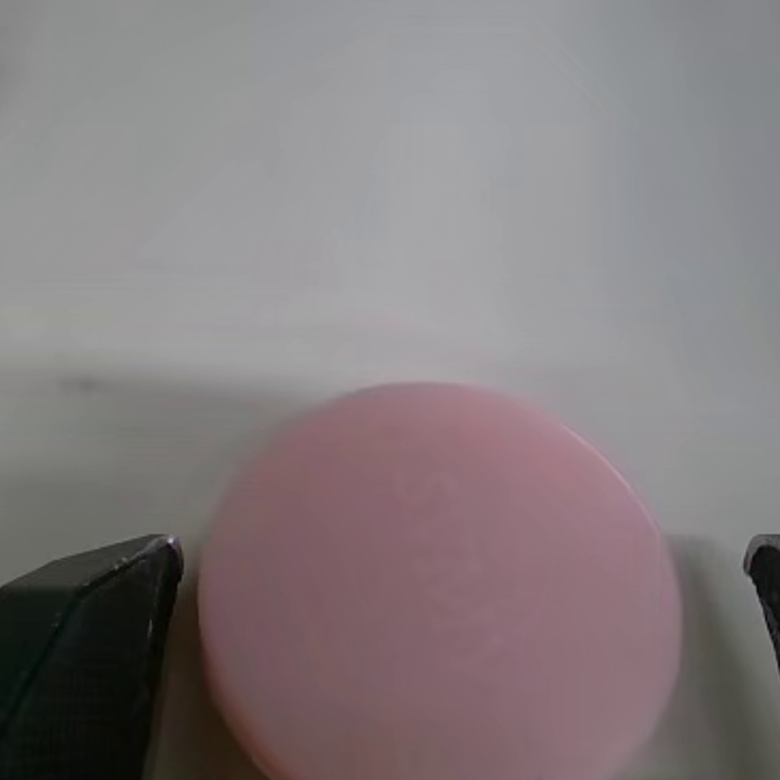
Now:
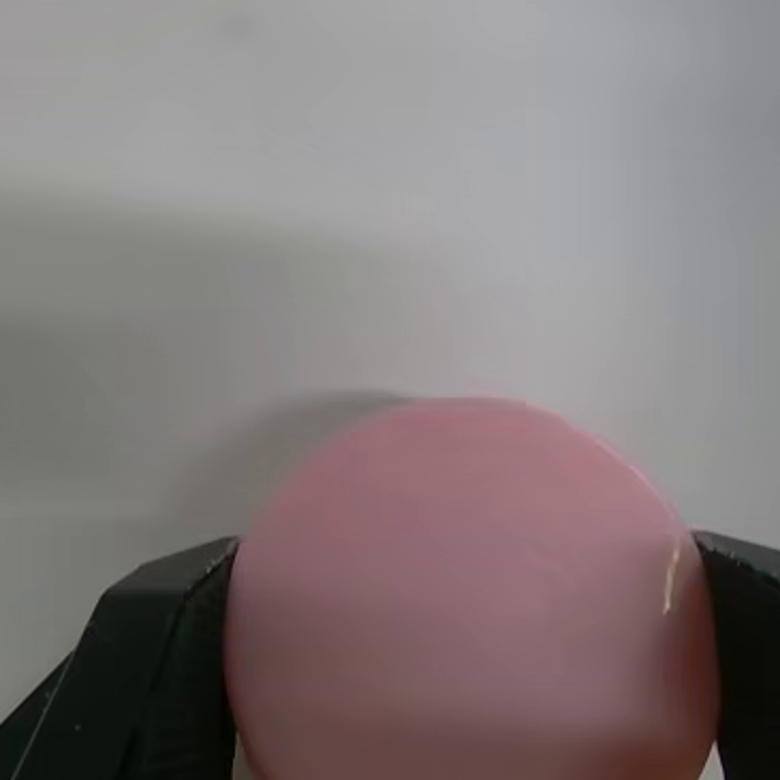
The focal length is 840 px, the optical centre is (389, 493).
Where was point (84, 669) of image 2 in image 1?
on the gripper
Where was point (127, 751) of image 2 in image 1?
on the gripper
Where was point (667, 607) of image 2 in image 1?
moved
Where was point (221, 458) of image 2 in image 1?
out of view
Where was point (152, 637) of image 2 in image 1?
on the gripper
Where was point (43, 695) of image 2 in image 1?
on the gripper
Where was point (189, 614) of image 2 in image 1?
on the gripper
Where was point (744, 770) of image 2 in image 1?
on the gripper
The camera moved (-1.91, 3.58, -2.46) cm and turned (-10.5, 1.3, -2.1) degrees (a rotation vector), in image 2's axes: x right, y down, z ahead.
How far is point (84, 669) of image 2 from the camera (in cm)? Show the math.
Same point in image 1: it moves with the camera, so can't triangulate
Estimated depth ≈ 6.8 cm
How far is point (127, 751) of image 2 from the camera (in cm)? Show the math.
Same point in image 1: it moves with the camera, so can't triangulate
Estimated depth ≈ 6.2 cm
